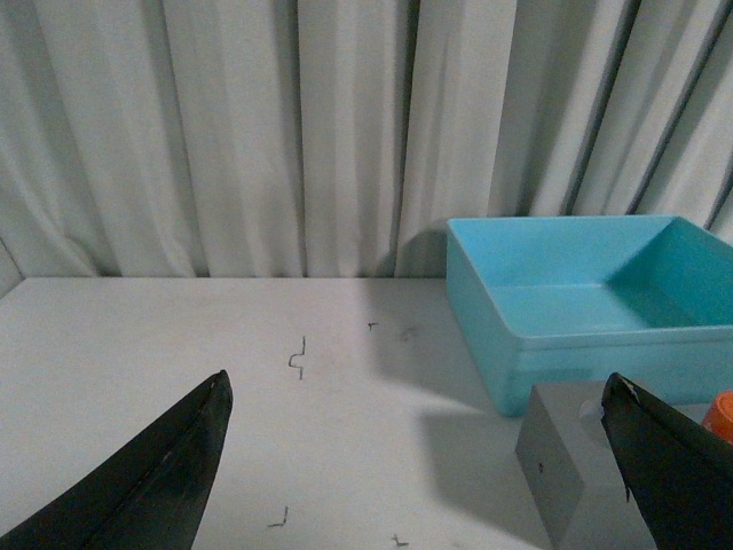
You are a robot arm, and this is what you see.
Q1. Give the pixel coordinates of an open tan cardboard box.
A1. I don't see an open tan cardboard box.

